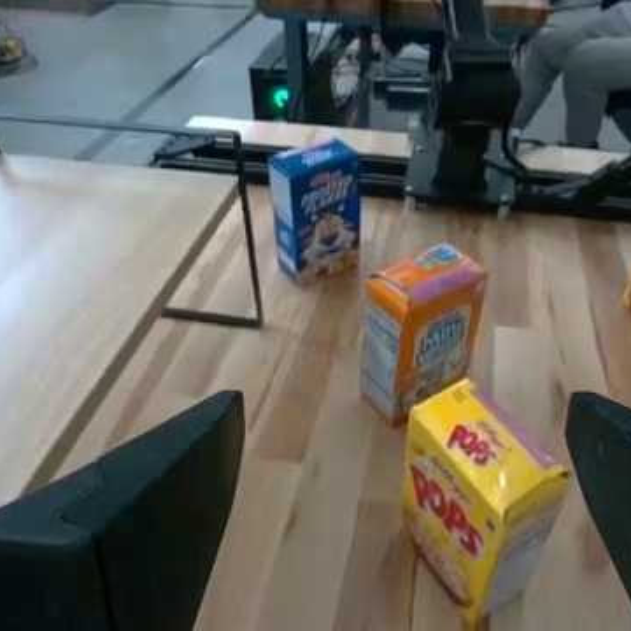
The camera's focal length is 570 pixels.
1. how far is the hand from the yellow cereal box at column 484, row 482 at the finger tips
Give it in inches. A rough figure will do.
Approx. 6 in.
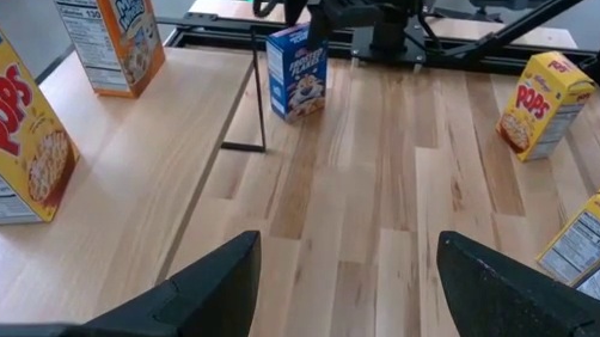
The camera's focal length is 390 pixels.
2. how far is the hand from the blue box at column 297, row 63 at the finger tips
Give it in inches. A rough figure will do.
Approx. 17 in.
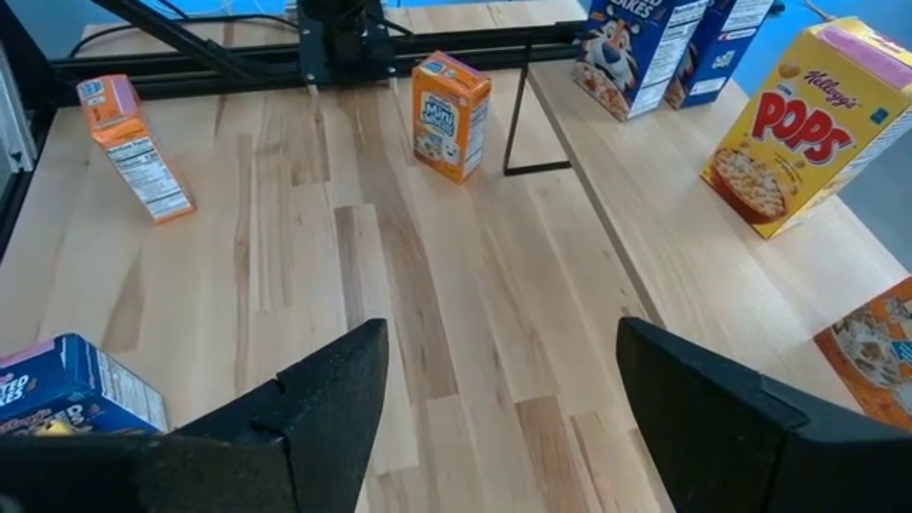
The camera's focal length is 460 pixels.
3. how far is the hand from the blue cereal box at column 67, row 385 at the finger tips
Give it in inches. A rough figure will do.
Approx. 12 in.
